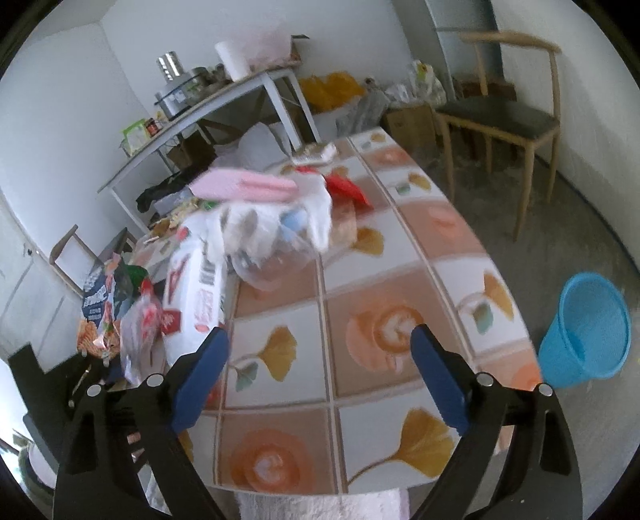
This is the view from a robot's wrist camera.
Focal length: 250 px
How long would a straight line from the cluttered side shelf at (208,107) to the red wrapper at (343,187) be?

33.1 inches

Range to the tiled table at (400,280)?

8.1 inches

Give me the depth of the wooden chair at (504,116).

20.1 inches

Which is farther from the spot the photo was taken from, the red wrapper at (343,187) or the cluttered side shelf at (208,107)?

the cluttered side shelf

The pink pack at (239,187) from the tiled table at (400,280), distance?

6.4 inches

